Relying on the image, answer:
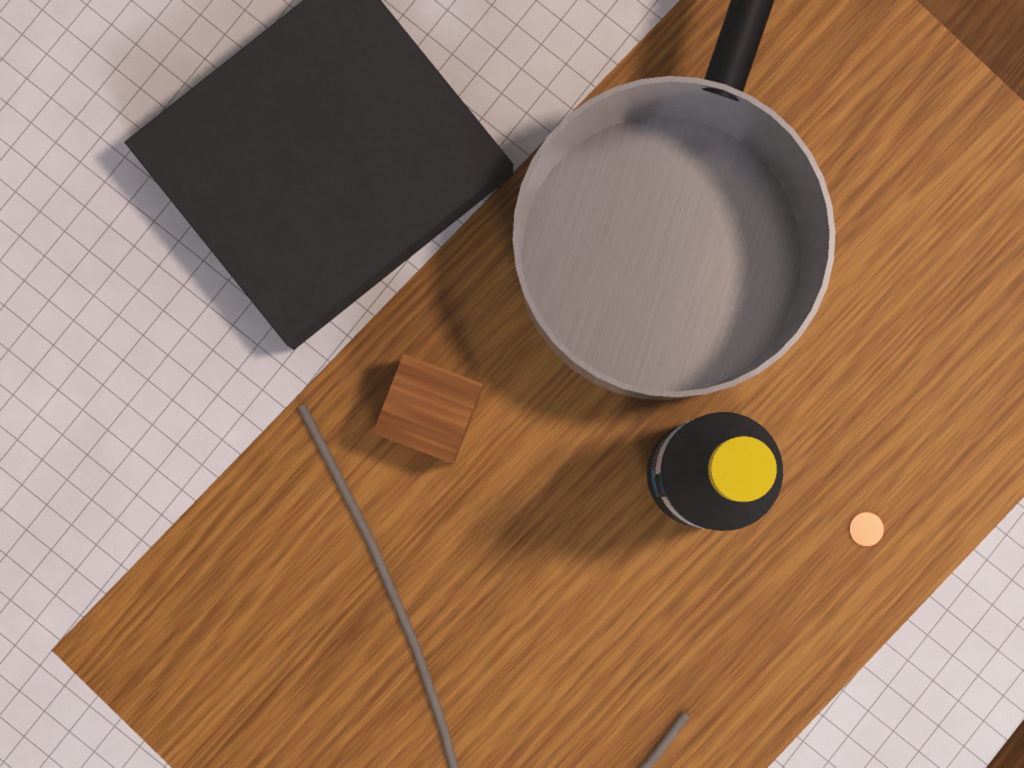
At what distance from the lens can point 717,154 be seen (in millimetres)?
1226

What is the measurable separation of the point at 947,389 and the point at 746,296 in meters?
0.126

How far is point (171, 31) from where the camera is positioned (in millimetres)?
1234

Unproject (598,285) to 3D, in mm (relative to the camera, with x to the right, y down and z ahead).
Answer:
(49, -56, 1222)

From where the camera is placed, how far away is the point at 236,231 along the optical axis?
1184 mm

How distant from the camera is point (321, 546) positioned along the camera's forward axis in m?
1.218

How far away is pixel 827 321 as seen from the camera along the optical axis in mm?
1225

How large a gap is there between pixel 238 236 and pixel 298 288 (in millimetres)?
44

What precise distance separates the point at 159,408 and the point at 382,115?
21.0 cm

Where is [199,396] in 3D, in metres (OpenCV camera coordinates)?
(-0.178, 0.007, 1.223)

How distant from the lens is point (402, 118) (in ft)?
3.897

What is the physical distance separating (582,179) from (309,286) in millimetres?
169

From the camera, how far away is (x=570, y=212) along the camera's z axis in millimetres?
1224

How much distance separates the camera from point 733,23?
3.721 ft
